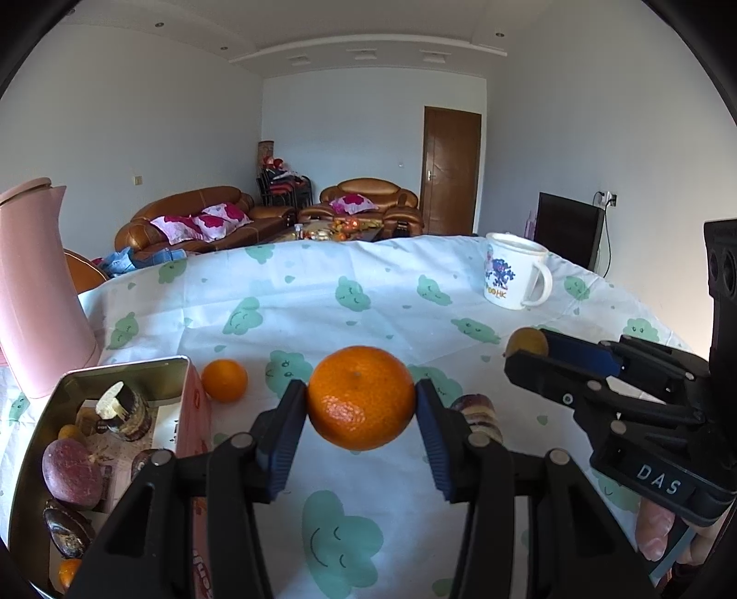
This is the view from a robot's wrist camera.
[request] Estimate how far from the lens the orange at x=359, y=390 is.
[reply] roughly 0.104 metres
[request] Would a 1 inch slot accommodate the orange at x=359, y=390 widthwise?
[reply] no
